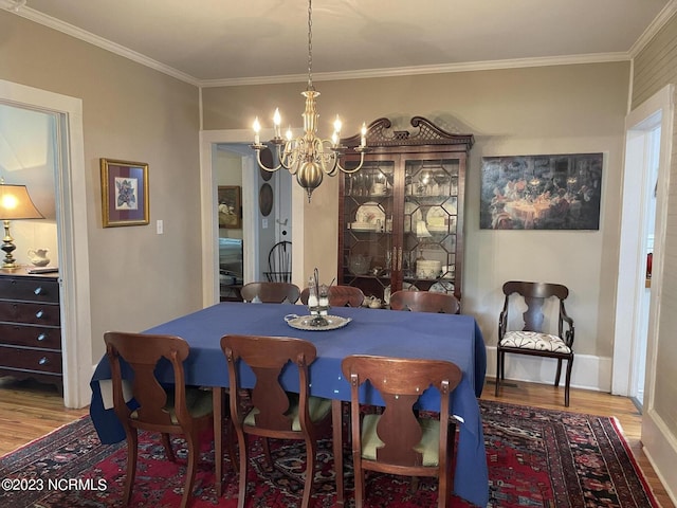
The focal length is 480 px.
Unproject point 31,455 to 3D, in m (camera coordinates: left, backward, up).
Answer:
(1.75, -2.73, -1.15)

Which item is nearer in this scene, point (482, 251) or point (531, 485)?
point (531, 485)

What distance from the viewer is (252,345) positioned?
2.01 m

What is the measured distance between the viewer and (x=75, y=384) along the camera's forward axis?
11.1 feet

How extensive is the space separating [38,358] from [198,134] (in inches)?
91.5

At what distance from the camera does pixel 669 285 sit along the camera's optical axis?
8.77ft

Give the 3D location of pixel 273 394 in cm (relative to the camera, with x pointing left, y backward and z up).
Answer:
(28, -208, -61)

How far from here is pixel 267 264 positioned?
6742 millimetres

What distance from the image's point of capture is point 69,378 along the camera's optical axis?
3389 millimetres

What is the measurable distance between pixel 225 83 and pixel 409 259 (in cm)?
235

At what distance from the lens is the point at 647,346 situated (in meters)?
2.96

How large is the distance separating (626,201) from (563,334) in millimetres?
1141

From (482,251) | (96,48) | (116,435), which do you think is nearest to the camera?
(116,435)

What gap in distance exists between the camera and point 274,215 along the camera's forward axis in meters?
6.96

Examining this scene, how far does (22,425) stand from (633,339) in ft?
14.3

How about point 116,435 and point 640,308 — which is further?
point 640,308

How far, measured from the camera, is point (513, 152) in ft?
12.7

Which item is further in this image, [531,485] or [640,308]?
[640,308]

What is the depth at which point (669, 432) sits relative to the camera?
2.56 meters

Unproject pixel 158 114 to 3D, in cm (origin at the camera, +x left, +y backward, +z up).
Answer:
(151, -401, 116)

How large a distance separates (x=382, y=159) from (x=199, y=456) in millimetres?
2514

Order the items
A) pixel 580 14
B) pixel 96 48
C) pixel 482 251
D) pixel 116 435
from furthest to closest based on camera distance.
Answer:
pixel 482 251
pixel 96 48
pixel 580 14
pixel 116 435

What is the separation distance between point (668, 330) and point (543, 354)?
978 millimetres
